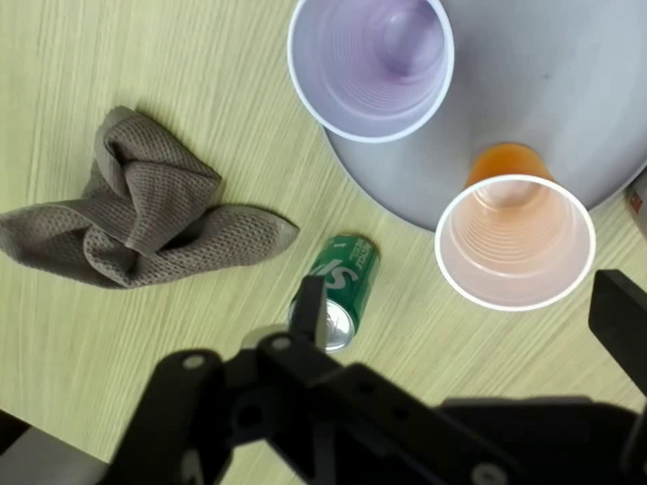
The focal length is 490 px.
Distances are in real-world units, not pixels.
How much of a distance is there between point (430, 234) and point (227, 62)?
0.226m

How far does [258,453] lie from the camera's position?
2.137 ft

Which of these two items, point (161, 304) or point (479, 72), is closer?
point (479, 72)

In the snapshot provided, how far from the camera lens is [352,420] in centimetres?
8.6

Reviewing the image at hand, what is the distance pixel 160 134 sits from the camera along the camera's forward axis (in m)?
0.452

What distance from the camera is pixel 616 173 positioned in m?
0.351

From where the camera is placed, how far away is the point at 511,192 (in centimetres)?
38.7

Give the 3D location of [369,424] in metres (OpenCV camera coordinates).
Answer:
(0.008, 0.030, 0.081)

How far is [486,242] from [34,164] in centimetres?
46.0

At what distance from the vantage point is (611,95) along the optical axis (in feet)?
1.096

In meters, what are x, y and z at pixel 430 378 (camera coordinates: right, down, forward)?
(0.113, 0.143, 0.511)

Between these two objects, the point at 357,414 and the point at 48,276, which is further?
the point at 48,276

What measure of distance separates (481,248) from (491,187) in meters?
0.069

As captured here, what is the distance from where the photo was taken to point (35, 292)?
24.81 inches

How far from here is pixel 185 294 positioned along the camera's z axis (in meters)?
0.558

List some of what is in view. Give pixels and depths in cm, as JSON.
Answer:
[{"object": "green Sprite can", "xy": [349, 276], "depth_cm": 39.4}, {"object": "orange cup", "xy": [517, 246], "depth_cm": 35.0}]

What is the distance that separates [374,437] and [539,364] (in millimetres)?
439

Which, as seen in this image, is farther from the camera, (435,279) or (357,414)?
(435,279)
